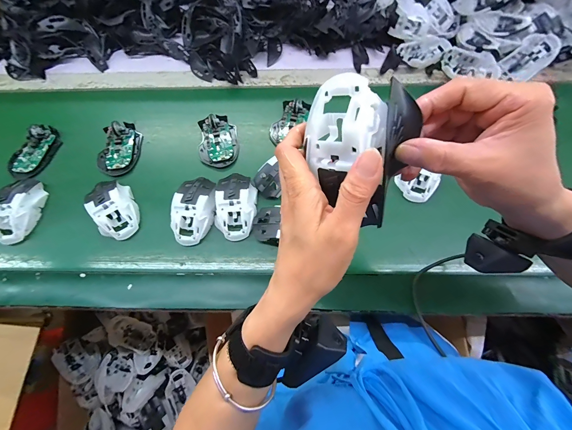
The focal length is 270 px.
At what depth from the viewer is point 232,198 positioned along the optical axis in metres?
0.422

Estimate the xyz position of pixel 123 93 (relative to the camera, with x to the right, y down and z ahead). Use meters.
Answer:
(-0.352, -0.264, 0.582)

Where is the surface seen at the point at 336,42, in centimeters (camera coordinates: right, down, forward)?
(11.1, -38.2, 59.4)

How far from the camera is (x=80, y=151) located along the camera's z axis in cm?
52.0

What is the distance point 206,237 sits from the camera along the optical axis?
436 mm

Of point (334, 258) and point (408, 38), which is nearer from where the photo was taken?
point (334, 258)

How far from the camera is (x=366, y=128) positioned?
0.173 m

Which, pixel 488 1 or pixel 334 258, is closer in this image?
pixel 334 258

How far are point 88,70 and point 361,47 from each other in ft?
2.053

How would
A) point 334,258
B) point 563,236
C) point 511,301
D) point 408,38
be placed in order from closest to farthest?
point 334,258 < point 563,236 < point 511,301 < point 408,38

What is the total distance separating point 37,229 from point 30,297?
0.420 ft

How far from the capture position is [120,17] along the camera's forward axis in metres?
0.643

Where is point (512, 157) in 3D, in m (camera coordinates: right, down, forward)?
(0.140, -0.035, 0.165)

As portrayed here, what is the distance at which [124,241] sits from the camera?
441 mm

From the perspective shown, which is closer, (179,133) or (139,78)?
(179,133)

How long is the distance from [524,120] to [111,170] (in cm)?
56.1

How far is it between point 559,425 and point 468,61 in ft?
2.021

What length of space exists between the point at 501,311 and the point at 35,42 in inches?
42.37

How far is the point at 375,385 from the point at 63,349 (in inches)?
31.89

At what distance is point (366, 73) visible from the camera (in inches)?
23.05

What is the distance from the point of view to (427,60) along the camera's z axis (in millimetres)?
553

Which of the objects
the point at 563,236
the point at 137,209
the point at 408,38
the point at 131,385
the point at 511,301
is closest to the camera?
the point at 563,236

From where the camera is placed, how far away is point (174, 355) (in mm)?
700
